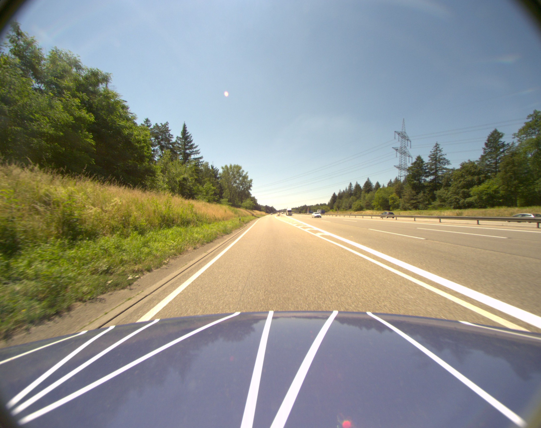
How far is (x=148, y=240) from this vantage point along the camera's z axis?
23.5 feet

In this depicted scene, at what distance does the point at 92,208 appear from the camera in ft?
20.4

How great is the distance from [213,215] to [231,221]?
16.9 ft

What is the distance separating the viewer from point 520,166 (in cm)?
5080

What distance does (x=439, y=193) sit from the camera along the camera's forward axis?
71044mm

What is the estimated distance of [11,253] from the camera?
148 inches

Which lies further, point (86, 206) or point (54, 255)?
point (86, 206)

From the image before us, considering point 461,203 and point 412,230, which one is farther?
point 461,203

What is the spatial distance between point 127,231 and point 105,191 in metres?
2.88

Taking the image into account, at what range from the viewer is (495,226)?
15.3m

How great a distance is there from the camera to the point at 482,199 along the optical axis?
5583 centimetres

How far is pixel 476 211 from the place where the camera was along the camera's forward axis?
4244cm

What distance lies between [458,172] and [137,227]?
89.7 metres

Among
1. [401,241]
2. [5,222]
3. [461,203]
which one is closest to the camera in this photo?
[5,222]

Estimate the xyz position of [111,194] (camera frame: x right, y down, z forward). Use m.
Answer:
(-7.27, -0.96, 8.61)

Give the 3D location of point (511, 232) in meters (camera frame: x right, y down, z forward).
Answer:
(14.41, 1.01, 11.41)

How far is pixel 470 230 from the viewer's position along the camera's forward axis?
13.2m

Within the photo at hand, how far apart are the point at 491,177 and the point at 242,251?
88773 millimetres

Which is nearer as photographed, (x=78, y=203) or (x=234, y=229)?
(x=78, y=203)

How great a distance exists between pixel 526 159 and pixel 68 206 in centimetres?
8479

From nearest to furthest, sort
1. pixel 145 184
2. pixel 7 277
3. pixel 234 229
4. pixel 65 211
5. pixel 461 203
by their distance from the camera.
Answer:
pixel 7 277 → pixel 65 211 → pixel 234 229 → pixel 145 184 → pixel 461 203

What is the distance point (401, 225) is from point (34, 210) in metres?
23.1

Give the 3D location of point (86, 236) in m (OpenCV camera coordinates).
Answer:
(-5.29, 0.59, 5.43)
